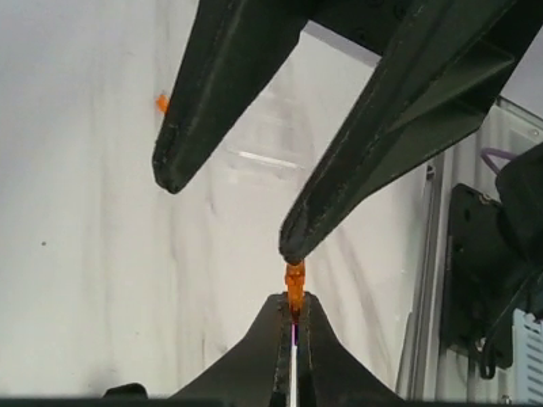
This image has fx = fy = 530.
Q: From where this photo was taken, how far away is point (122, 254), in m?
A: About 0.380 m.
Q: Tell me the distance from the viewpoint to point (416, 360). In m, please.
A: About 0.419 m.
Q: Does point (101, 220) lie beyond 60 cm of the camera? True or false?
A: False.
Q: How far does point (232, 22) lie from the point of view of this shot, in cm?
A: About 11.9 cm.
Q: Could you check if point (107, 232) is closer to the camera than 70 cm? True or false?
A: True.
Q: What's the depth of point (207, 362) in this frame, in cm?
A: About 35.7 cm.
